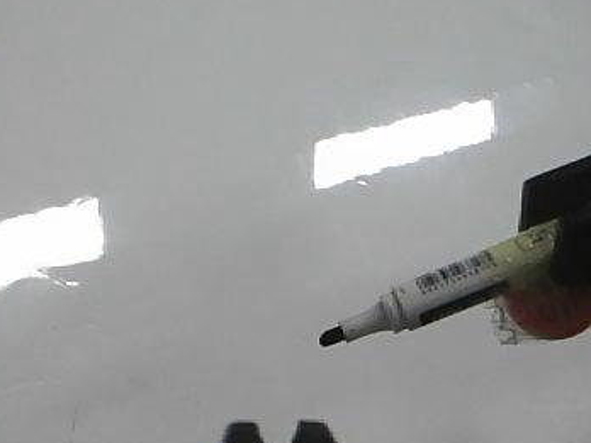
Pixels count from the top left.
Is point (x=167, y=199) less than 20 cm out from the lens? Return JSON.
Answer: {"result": false}
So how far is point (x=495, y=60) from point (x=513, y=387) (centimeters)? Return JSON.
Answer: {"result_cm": 26.9}
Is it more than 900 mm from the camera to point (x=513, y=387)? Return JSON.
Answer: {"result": false}
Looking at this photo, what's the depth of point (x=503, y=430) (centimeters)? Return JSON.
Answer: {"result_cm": 44.8}
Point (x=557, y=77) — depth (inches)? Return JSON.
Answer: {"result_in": 26.5}
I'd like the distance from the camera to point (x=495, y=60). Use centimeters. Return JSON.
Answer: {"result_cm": 63.1}
